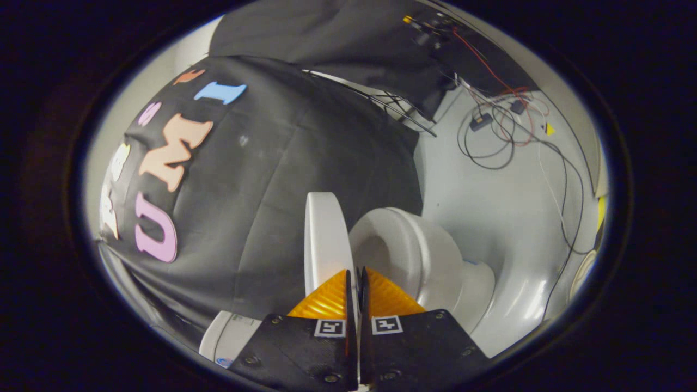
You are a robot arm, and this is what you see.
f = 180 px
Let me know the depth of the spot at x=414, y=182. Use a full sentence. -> The spot at x=414, y=182 sits 0.838 meters from the camera.
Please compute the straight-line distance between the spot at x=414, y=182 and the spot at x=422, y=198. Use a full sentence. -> The estimated distance from the spot at x=422, y=198 to the spot at x=414, y=182 is 0.106 meters.
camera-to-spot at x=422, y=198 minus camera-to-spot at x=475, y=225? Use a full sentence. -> The camera's distance to the spot at x=422, y=198 is greater than its distance to the spot at x=475, y=225 by 0.358 meters.
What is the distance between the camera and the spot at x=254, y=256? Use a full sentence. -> The camera sees the spot at x=254, y=256 at a depth of 0.554 meters.
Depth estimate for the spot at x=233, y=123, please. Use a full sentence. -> The spot at x=233, y=123 sits 0.571 meters from the camera.
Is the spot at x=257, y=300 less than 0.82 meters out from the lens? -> yes
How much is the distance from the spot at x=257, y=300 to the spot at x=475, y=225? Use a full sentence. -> The distance from the spot at x=257, y=300 to the spot at x=475, y=225 is 0.875 meters.
